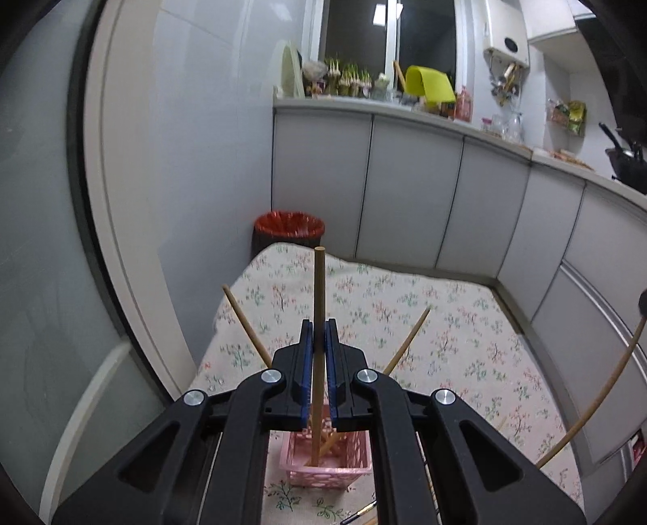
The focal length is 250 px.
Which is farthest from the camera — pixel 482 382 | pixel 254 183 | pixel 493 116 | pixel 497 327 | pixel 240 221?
pixel 493 116

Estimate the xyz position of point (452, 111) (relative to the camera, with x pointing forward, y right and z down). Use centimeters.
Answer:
(118.2, 84.6, -98.8)

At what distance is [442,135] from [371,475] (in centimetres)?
108.0

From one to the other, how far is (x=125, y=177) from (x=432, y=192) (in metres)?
1.04

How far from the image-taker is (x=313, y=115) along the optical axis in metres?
0.85

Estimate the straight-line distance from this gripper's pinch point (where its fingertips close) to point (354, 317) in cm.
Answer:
33.3

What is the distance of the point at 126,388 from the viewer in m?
0.18

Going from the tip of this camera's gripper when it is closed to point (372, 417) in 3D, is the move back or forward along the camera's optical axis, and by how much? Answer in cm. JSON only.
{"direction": "back", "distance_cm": 6.8}

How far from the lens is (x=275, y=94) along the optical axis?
80.8 centimetres

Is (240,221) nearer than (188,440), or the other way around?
(188,440)

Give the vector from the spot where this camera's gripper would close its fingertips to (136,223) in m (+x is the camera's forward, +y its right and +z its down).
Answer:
(0.058, -0.174, -0.076)

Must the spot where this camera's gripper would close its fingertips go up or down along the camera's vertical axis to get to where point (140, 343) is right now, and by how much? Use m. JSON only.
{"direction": "down", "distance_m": 0.046}

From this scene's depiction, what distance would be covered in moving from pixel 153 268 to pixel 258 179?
2.317 feet

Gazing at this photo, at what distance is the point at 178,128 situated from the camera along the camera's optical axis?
368mm

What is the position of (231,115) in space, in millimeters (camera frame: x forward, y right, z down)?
(551, -235, -408)

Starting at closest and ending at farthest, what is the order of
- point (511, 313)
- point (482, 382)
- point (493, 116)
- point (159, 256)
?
1. point (482, 382)
2. point (159, 256)
3. point (511, 313)
4. point (493, 116)

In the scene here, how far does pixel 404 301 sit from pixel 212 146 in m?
0.56

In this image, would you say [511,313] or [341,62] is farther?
[341,62]

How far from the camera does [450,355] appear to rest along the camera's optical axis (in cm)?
37.6

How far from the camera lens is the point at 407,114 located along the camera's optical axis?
78.9 cm

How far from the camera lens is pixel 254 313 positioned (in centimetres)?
41.6

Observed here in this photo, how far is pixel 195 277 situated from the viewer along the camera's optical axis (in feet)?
1.77

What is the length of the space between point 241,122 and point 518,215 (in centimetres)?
125.3

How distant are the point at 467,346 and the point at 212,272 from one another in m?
0.62

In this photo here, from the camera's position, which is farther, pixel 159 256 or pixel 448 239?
pixel 448 239

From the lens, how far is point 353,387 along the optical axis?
2.87 inches

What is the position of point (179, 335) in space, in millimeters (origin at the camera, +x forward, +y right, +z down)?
(288, -186, 92)
